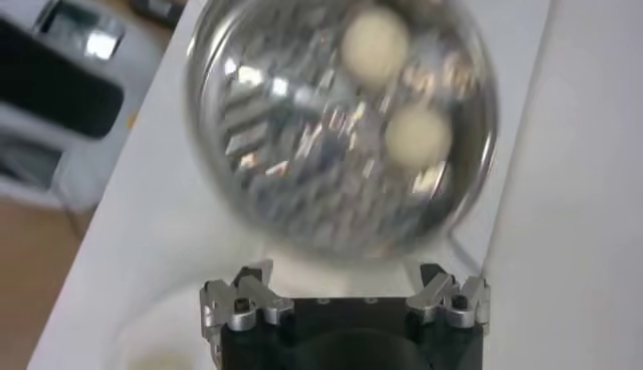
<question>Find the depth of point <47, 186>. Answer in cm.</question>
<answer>Approximately 88.6 centimeters</answer>
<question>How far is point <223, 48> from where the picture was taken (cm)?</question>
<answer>Approximately 32.9 centimeters</answer>
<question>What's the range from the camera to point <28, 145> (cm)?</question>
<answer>Approximately 88.9 centimeters</answer>
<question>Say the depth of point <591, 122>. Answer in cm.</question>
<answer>Approximately 59.3 centimeters</answer>
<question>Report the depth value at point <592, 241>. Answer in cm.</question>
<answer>Approximately 62.2 centimeters</answer>
